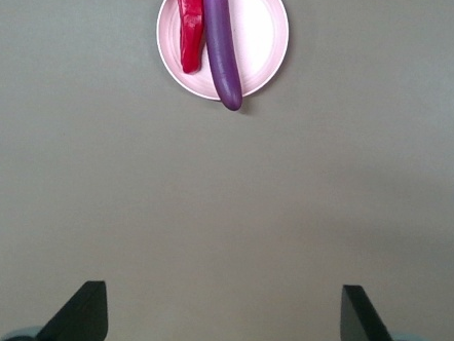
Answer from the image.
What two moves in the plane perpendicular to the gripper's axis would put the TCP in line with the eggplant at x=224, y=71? Left 2.7 cm, up 14.9 cm.
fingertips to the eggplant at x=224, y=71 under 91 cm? Yes.
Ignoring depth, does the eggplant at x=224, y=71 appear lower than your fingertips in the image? No.
